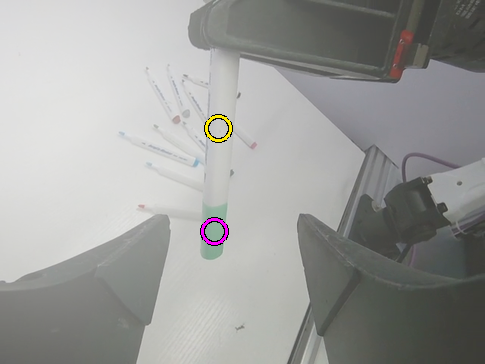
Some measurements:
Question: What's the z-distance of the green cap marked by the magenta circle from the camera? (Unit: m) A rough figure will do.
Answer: 0.15 meters

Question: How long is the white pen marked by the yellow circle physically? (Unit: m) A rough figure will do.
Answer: 0.10 meters

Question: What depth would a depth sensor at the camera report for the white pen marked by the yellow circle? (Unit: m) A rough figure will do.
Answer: 0.13 meters

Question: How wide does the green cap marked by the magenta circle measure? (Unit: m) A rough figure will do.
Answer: 0.01 meters

